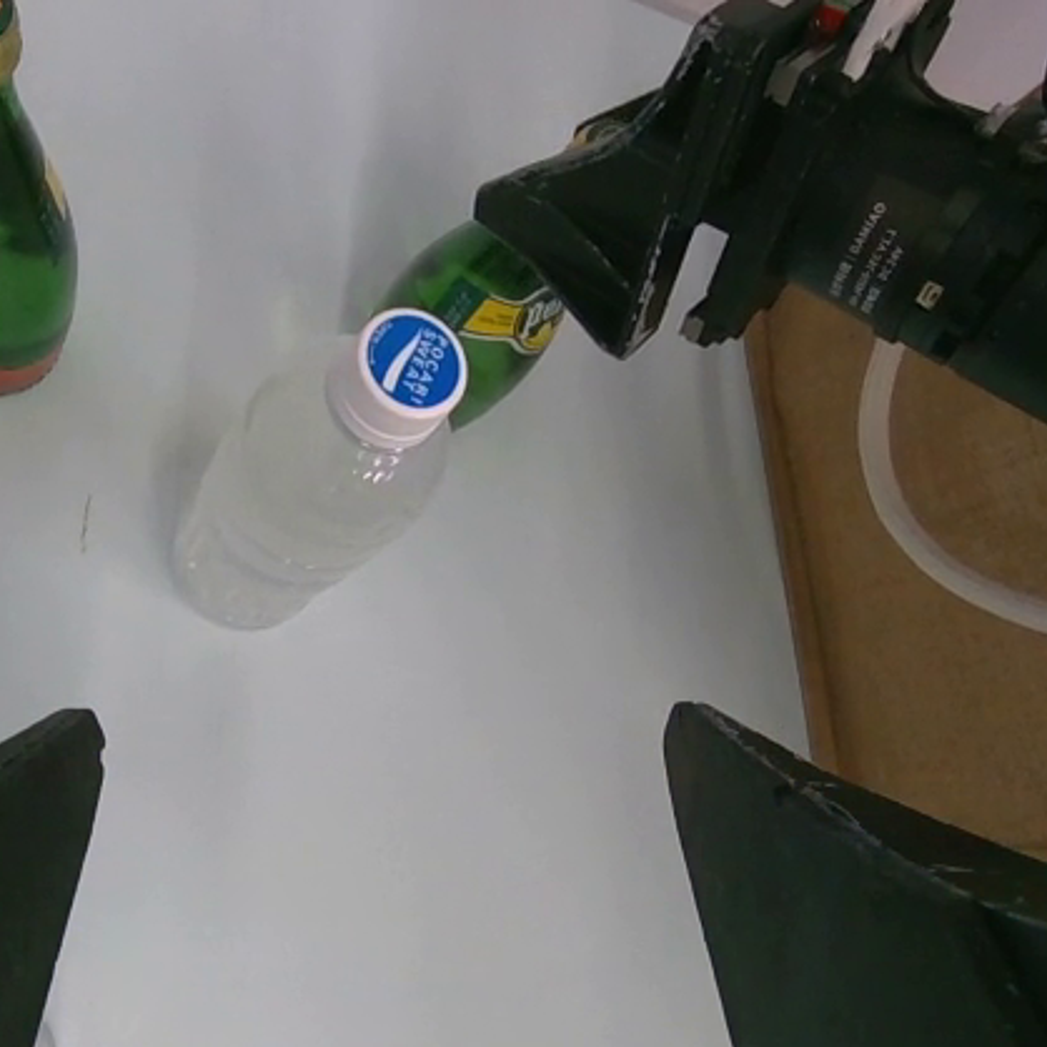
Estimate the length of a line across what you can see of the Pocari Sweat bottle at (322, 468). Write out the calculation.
Physical size ≈ 5.8 cm
Opposite edges: (261, 389), (382, 545)
Size in pixels = √((382 − 261)² + (545 − 389)²) = 197 px
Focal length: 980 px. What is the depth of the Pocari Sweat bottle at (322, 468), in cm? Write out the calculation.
Depth = focal length × physical size ÷ size in pixels = 980 × 5.8 ÷ 197 = 28.9 cm
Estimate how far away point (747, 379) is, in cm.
55.5
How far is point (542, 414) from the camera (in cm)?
50.0
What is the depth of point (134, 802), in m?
0.394
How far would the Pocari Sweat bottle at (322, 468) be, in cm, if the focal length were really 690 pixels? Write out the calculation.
Depth = focal length × physical size ÷ size in pixels = 690 × 5.8 ÷ 197 = 20.3 cm
